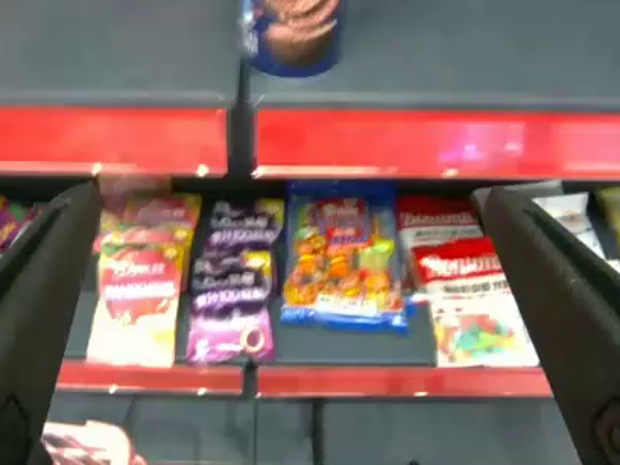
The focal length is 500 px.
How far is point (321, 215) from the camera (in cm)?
71.0
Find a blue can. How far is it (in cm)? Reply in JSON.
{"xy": [295, 11], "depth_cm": 27.0}
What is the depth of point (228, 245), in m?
0.71
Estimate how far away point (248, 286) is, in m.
0.67
